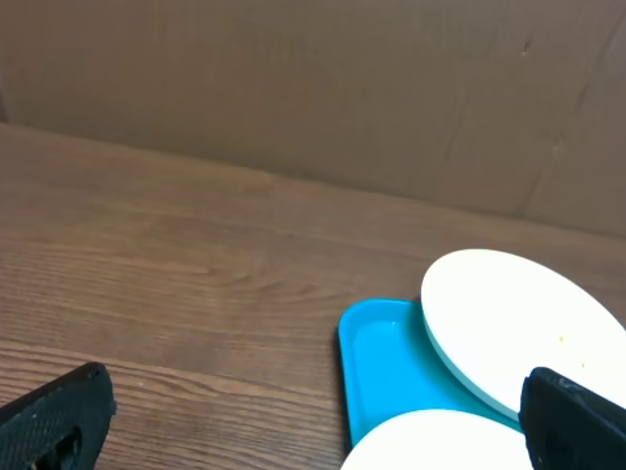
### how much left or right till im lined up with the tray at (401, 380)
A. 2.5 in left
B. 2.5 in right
B.

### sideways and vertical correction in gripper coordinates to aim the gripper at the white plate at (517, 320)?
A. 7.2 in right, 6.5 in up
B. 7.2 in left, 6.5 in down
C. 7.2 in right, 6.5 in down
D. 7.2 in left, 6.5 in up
C.

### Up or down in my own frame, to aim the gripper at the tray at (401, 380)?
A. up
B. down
B.

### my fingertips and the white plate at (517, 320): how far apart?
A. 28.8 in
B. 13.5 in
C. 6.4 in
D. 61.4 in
B.

